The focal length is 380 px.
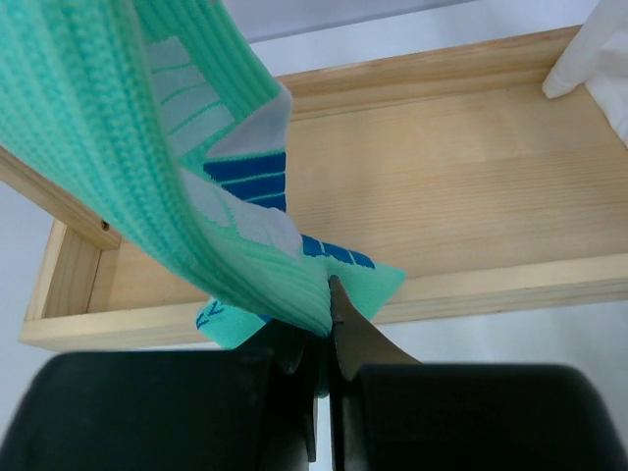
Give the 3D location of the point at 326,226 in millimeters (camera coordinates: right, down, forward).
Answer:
(6, -9, 335)

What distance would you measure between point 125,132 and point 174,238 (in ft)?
0.068

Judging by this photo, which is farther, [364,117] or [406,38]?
[406,38]

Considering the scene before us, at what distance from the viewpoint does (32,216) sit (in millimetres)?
400

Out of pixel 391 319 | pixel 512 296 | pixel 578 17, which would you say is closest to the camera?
pixel 512 296

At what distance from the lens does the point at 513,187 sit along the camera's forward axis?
0.325m

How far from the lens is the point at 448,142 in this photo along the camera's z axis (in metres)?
0.357

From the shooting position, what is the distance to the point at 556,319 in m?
0.273

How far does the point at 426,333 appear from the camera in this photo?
0.283 m

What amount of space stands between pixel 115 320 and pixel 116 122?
0.840 ft

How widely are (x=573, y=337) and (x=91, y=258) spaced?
394 mm

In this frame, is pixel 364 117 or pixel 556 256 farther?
pixel 364 117

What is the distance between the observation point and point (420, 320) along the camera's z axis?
0.287 metres

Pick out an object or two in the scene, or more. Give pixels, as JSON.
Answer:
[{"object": "teal sock", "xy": [197, 146]}]

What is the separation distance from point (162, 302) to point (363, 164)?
217 mm

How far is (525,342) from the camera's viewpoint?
0.884 ft

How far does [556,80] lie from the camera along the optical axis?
1.130 feet

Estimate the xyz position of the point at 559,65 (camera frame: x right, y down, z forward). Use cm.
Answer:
(21.4, -15.2, 33.6)
